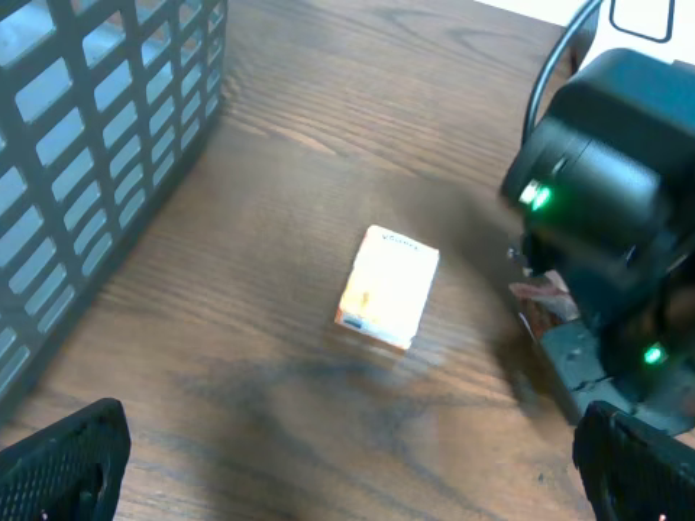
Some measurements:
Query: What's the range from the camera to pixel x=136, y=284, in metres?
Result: approximately 0.303 m
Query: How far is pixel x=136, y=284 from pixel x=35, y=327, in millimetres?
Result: approximately 76 mm
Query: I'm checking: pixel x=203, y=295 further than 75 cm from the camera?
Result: no
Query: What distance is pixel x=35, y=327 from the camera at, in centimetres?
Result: approximately 23.1 cm
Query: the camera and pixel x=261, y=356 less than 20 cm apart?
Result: no
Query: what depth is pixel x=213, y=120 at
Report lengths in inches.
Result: approximately 15.3 in
